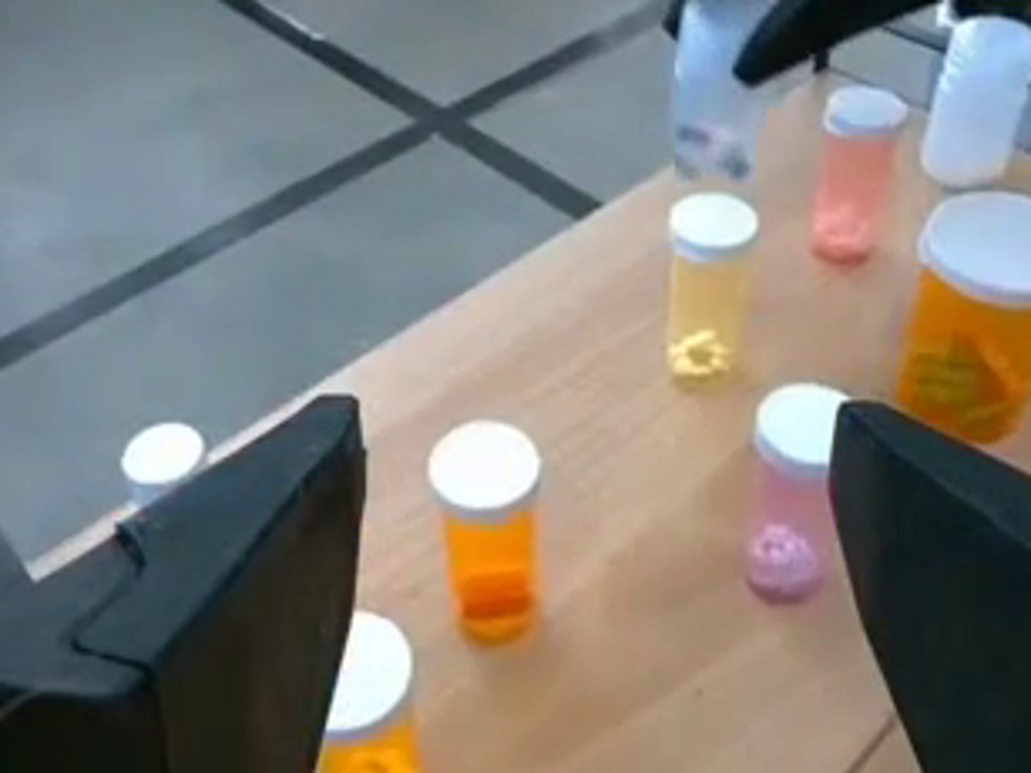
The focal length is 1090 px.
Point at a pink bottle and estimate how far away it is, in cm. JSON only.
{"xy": [868, 115], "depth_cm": 37.1}
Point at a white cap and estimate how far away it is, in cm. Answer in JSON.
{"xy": [1002, 243], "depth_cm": 30.9}
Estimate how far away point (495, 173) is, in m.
2.17
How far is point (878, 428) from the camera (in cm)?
9.8
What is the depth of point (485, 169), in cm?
218.4
